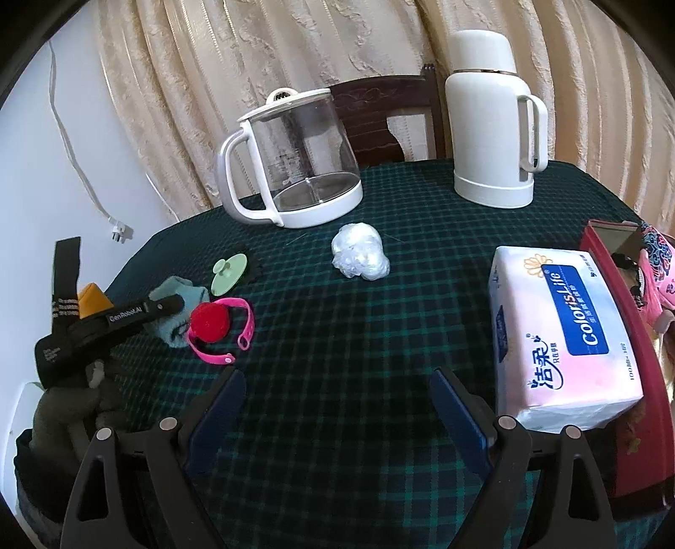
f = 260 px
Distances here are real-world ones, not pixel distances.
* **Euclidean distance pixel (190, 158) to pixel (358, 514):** 84 centimetres.
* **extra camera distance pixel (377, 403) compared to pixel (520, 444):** 10 centimetres.
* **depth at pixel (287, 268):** 29 centimetres.
